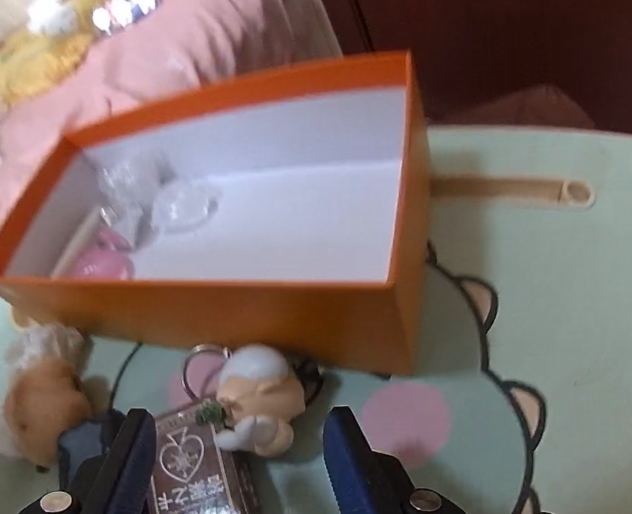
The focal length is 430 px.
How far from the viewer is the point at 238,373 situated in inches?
5.91

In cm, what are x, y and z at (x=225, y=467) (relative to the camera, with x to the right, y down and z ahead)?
(-3.1, 7.7, 14.0)

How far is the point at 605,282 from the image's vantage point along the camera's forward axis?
0.162m

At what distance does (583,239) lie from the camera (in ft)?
0.582

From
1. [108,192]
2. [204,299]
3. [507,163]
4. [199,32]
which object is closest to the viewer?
[204,299]

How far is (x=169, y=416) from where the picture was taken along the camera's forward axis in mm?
159

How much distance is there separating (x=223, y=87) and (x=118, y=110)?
14.56 inches

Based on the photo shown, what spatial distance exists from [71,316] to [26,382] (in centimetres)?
4.5

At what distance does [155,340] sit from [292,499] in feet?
0.349

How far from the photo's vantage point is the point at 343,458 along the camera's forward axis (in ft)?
0.303

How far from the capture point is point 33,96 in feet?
2.505

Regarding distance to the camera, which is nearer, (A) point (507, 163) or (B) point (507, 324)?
(B) point (507, 324)

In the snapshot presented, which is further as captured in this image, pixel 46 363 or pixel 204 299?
pixel 46 363

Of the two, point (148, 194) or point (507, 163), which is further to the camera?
point (148, 194)

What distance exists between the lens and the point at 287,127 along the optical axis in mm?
233

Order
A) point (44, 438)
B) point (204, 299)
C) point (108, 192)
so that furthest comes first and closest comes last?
point (108, 192), point (44, 438), point (204, 299)

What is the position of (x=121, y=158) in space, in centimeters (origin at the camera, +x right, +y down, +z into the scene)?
(-13.5, -7.3, 27.7)

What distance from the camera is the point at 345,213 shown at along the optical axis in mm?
225

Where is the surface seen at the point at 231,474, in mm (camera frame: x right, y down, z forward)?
(-29, 78, 138)

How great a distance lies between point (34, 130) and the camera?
2.077 ft

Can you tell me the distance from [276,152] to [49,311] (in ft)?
0.532

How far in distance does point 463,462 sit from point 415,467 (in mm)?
18

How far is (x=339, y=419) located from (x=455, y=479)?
68 mm
